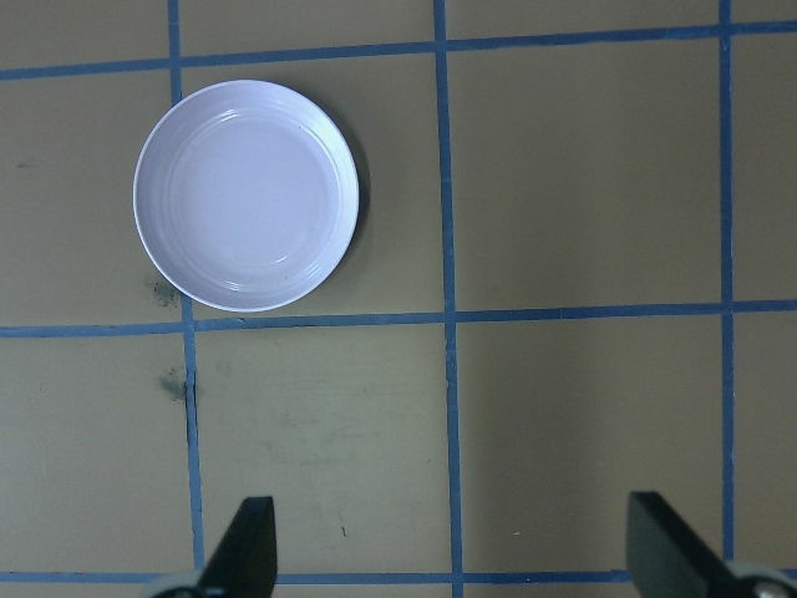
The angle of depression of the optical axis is 85 degrees.
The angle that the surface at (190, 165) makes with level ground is 12 degrees.
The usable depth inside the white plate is 2.2 cm.
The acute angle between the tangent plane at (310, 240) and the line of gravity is 81 degrees.
